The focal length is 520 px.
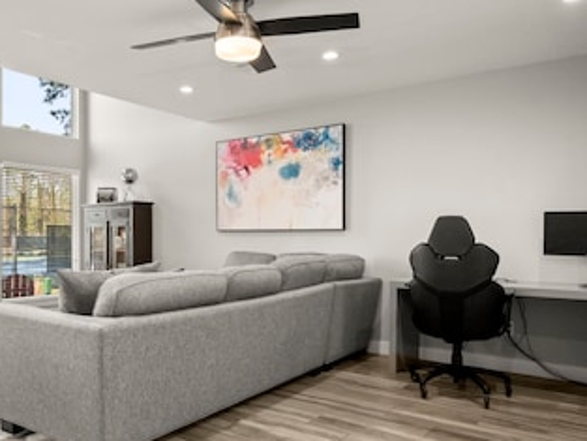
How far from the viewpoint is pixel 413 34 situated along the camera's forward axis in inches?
154

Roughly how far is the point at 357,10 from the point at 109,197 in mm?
4410

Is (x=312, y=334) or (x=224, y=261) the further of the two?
(x=224, y=261)

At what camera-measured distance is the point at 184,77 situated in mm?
4520

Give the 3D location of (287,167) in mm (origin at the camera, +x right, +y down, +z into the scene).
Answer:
(-102, -543, 5630)

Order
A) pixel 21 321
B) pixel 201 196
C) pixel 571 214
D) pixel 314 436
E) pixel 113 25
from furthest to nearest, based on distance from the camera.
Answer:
pixel 201 196, pixel 571 214, pixel 113 25, pixel 314 436, pixel 21 321

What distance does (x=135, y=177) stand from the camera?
21.7 feet

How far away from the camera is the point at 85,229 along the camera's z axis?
6.71 m

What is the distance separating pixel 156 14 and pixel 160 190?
3467mm

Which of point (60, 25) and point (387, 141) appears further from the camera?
point (387, 141)

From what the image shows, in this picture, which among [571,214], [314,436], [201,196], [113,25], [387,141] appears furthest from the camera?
[201,196]

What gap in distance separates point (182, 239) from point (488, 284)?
3.77 metres

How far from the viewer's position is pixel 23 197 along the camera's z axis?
6214 millimetres

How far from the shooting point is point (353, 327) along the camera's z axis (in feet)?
14.9

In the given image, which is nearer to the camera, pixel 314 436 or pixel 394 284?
pixel 314 436

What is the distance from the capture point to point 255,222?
5784 millimetres

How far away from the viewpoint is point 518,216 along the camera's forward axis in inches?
183

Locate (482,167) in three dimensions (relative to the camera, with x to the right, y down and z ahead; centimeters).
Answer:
(154, -42, 479)

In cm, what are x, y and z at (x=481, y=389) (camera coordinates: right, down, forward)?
(131, 123, 400)

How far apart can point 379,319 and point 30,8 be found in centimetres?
387

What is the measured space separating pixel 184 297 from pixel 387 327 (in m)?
2.85

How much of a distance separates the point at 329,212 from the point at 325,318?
1565 millimetres

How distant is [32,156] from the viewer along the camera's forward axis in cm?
625
